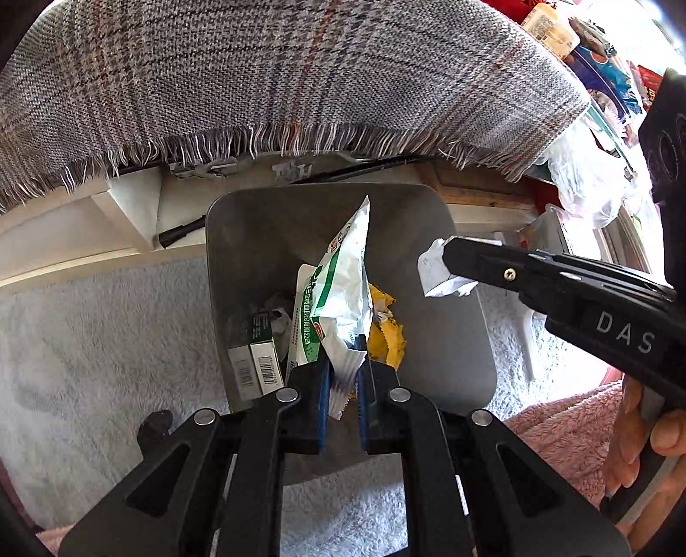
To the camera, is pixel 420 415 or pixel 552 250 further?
pixel 552 250

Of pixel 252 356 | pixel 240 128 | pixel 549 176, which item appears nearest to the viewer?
pixel 240 128

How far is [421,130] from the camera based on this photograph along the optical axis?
19.4 centimetres

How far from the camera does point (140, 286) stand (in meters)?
0.316

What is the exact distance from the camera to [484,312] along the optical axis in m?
0.481

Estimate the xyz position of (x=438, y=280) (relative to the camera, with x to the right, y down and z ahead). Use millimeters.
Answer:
(49, 1, 132)

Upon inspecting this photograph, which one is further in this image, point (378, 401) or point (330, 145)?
point (330, 145)

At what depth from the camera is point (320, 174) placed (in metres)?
0.393

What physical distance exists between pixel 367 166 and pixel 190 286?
1.079ft

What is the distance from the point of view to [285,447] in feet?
0.212

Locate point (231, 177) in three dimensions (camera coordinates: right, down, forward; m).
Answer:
(-0.170, -0.154, 0.363)

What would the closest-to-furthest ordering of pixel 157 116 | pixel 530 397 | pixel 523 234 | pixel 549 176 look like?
pixel 157 116 < pixel 549 176 < pixel 530 397 < pixel 523 234

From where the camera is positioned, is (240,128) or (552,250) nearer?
(240,128)

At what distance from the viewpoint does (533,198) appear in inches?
21.57

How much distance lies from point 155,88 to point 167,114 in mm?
23

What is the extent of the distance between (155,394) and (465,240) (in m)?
0.411

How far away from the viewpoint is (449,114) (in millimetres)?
174

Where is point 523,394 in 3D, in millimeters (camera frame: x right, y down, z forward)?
(402, 260, 455)

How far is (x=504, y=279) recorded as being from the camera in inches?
3.74

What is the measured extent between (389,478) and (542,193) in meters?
0.722

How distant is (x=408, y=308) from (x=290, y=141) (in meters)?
0.202

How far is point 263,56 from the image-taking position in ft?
0.332

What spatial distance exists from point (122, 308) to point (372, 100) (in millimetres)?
417
